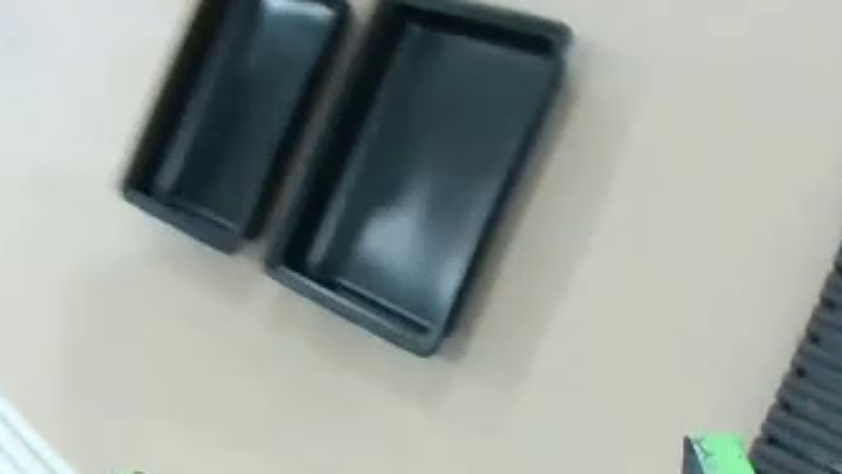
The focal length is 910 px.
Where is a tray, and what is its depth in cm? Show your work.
Location: (429, 134)
Edge pixels: (352, 318), (484, 9)
Size in pixels = √((484 − 352)² + (318 − 9)²) = 336 px
True size ≈ 18.7 cm
Depth = focal length × true size / size in pixels = 910 × 18.7 / 336 = 50.6 cm
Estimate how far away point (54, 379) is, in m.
0.659
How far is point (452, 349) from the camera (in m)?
0.491
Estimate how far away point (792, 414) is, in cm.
37.5
